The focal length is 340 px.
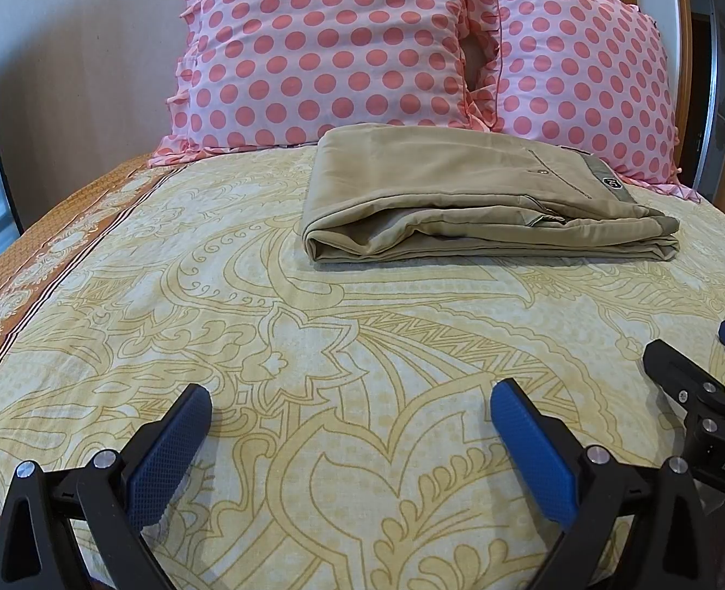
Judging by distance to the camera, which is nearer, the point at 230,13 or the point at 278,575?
the point at 278,575

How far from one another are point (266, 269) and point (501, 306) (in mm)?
127

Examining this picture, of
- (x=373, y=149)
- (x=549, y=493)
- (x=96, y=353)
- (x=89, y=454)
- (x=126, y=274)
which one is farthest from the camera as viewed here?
(x=373, y=149)

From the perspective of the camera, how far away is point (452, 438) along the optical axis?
0.104m

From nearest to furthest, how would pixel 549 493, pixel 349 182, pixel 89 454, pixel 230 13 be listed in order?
pixel 549 493 → pixel 89 454 → pixel 349 182 → pixel 230 13

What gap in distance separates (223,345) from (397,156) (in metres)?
0.217

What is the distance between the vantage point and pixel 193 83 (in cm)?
37.7

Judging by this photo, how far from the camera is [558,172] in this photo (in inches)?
11.34

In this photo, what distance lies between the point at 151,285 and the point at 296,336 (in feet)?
0.336

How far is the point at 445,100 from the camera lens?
0.397 meters

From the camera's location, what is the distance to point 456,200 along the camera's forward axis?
17.8 centimetres

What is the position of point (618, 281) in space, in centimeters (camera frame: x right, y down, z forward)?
(16.8, -0.8, 17.4)

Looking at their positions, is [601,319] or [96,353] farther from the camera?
[601,319]

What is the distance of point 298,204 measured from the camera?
0.249m

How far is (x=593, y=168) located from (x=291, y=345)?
1.235ft

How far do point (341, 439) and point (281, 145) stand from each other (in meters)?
0.426

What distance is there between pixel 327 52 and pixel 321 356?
0.416 m

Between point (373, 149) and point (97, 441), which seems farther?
point (373, 149)

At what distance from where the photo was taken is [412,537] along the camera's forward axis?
0.077 metres

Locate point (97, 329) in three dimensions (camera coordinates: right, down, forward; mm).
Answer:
(-142, 19, 138)

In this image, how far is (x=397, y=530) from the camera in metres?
0.079

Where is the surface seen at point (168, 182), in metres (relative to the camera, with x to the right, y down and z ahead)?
(-0.223, -0.128, 0.324)

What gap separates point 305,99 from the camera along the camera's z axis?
1.255 ft
